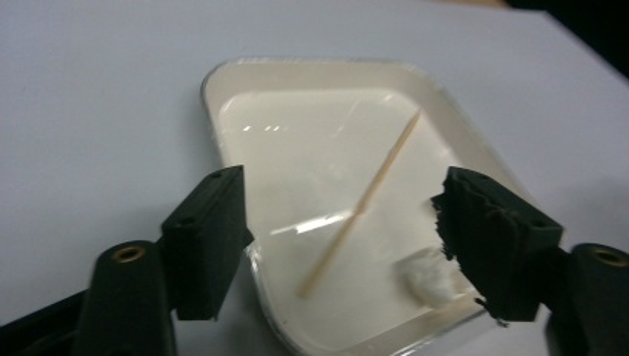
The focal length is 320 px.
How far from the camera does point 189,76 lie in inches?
6.97

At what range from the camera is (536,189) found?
0.209 m

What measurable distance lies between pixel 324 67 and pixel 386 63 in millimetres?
46

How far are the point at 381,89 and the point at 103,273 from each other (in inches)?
7.67

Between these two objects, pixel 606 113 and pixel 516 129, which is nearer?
pixel 516 129

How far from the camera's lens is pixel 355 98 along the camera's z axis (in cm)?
20.5

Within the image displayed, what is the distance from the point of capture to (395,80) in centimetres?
21.7

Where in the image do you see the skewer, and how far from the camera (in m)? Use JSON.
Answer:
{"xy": [364, 202], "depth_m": 0.160}

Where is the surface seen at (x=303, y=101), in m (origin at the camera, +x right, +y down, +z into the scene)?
(-0.007, -0.045, 0.190)

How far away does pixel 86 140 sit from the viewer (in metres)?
0.138

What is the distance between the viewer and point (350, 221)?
151mm

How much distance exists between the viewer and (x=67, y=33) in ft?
0.556

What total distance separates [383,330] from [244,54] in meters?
0.173

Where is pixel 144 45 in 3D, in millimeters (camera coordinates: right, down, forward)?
(-96, -75, 181)

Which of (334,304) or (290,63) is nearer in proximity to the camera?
(334,304)

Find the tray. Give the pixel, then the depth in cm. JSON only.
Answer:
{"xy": [215, 89], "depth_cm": 15.9}

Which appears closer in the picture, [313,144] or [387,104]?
[313,144]

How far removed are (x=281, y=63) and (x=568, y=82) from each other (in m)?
0.317

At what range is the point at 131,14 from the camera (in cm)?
19.3
